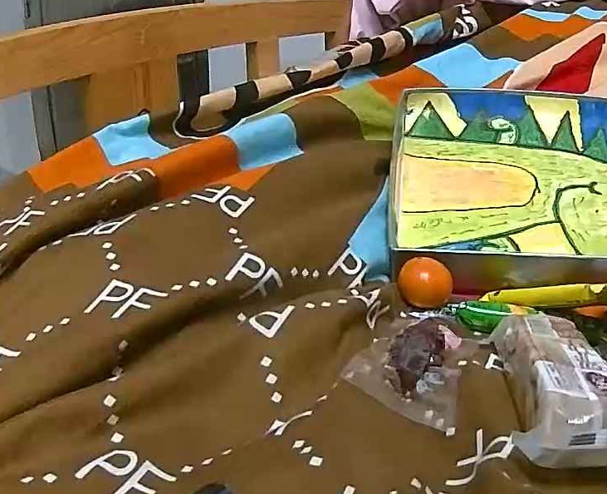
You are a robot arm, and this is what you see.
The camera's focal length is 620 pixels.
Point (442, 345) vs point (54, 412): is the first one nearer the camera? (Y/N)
N
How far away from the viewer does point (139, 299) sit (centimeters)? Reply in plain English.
About 30 cm from the camera.
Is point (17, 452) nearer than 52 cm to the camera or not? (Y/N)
Y
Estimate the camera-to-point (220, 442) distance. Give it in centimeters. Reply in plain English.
25 cm, roughly.
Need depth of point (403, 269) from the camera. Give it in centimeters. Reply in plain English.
I'd say 38 cm.
